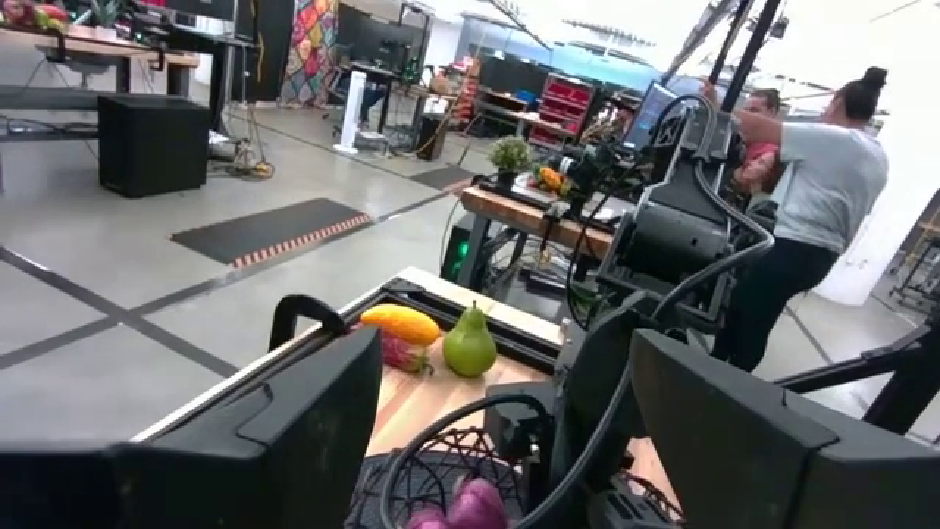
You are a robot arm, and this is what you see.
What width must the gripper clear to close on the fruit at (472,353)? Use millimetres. 71 mm
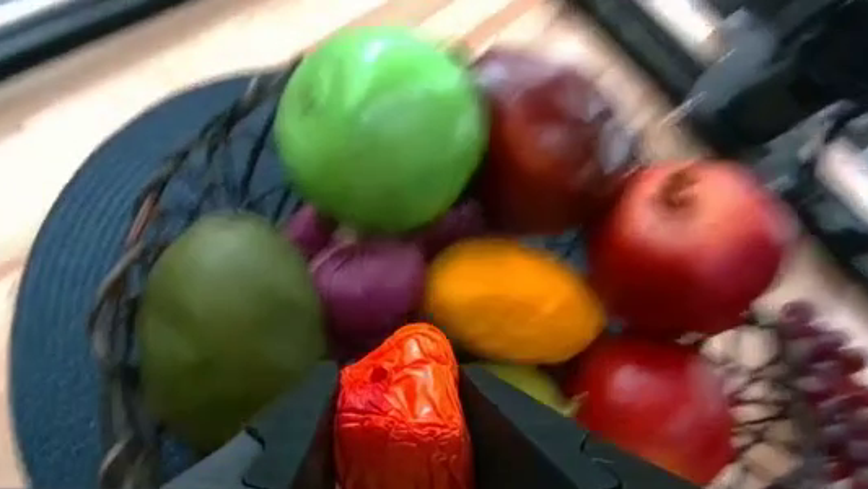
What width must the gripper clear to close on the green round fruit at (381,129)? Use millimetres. 79 mm
